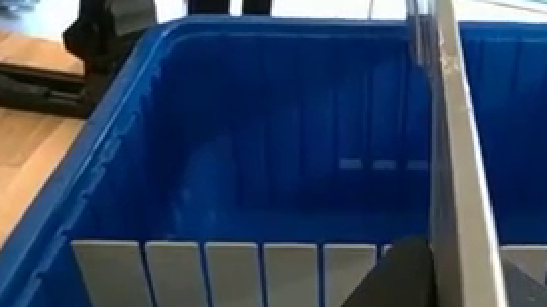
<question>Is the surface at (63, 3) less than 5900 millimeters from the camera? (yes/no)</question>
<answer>Yes</answer>
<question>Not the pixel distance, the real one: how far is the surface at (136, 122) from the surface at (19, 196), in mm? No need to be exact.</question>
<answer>297</answer>
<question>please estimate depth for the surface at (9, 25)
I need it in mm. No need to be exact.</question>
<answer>2595</answer>
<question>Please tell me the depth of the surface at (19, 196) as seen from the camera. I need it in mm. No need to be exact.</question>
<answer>704</answer>
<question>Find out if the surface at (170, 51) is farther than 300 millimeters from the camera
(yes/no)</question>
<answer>Yes</answer>
